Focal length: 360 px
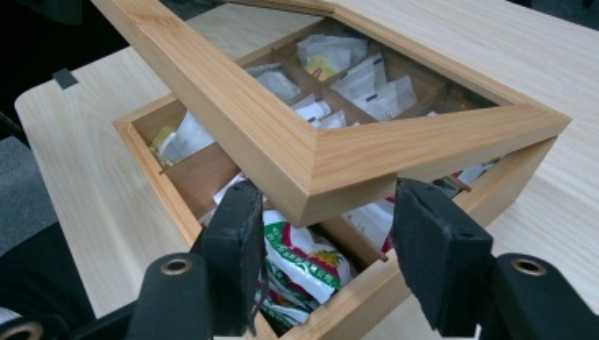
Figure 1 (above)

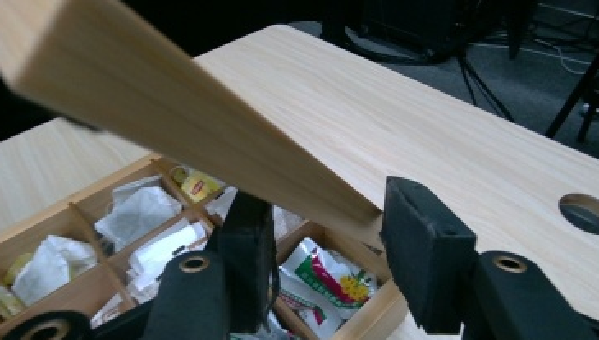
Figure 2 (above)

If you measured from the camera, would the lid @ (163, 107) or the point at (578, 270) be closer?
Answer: The lid @ (163, 107)
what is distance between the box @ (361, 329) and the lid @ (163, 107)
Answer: 18.7 centimeters
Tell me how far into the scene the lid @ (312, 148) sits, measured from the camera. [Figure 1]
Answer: 9.8 centimeters
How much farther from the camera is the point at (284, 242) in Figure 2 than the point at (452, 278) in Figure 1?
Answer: 17.5 centimeters
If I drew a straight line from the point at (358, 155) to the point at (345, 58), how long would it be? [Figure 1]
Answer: 23.1 centimeters
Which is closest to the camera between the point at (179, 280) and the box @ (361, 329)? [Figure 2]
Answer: The point at (179, 280)
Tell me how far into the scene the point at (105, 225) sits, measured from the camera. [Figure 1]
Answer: 30.8 centimeters
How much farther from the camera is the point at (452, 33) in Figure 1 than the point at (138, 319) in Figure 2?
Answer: 39.0 centimeters
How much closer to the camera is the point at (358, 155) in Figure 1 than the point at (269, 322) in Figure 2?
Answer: 9.7 centimeters
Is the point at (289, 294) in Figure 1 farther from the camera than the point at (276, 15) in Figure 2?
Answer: No
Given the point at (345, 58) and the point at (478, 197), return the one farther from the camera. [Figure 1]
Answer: The point at (345, 58)
